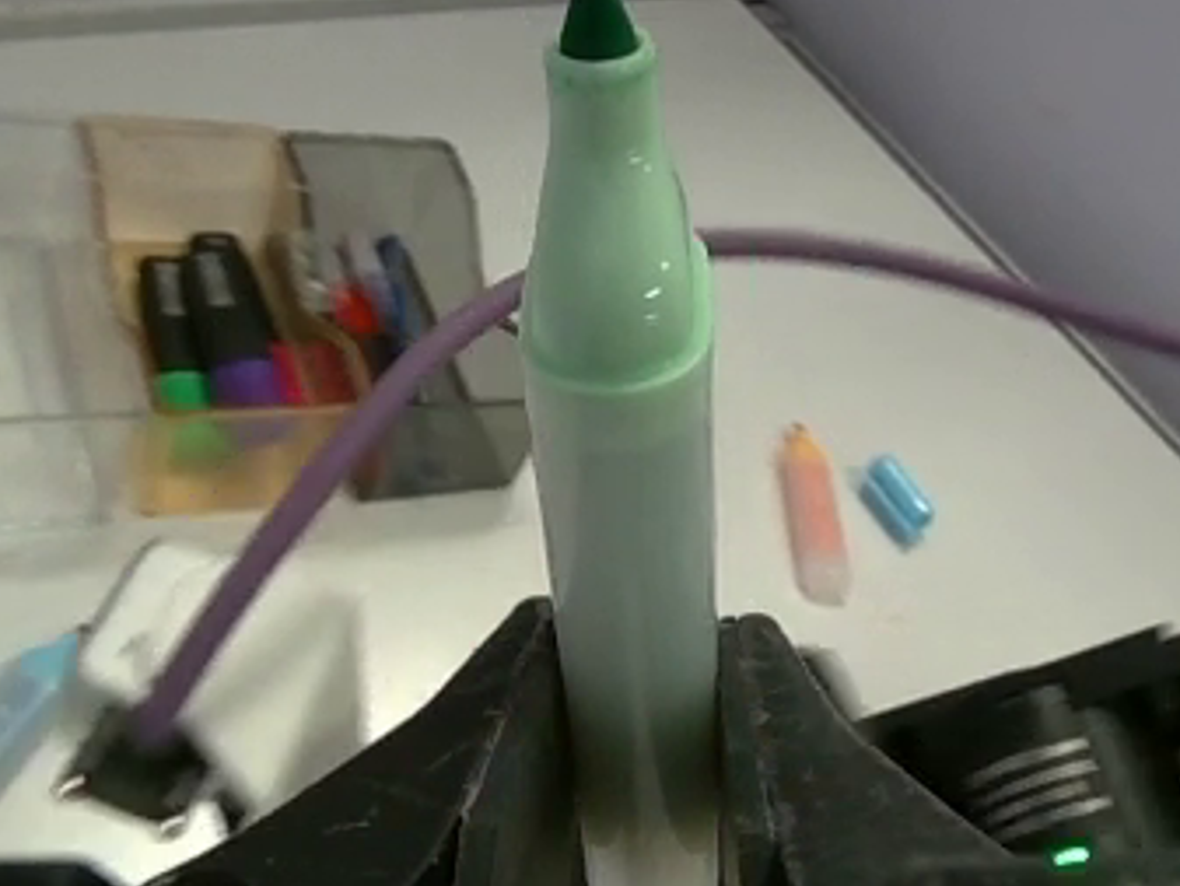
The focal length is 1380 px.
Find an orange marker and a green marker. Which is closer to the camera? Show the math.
Orange marker: at (807, 474), depth ≈ 67.6 cm
Green marker: at (618, 327), depth ≈ 9.1 cm
Depths: 9.1 < 67.6
Closer to the camera: green marker
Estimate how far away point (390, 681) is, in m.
0.516
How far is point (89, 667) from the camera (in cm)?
23.5
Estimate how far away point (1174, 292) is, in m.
0.877
